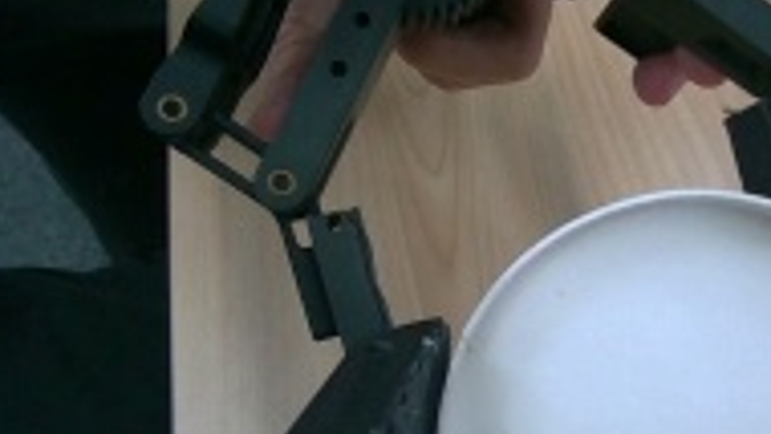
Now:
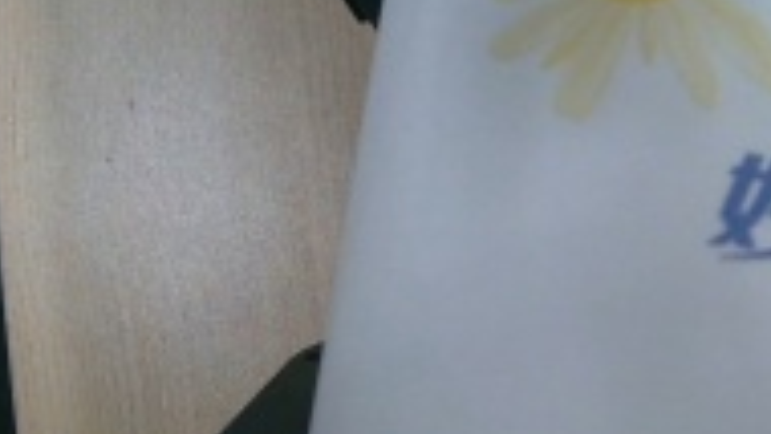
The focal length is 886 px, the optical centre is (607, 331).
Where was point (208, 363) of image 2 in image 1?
out of view
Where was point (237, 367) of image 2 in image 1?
out of view
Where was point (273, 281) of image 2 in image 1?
out of view
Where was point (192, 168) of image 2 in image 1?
out of view
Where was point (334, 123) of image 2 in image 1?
out of view
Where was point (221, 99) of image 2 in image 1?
out of view
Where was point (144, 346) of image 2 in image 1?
out of view
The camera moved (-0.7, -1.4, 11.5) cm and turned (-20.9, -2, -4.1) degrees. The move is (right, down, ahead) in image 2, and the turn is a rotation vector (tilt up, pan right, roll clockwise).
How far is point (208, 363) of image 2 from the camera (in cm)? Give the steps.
Same point in image 1: out of view, so can't triangulate
Depth ≈ 16.6 cm
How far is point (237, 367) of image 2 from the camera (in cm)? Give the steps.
Same point in image 1: out of view, so can't triangulate
Depth ≈ 16.6 cm
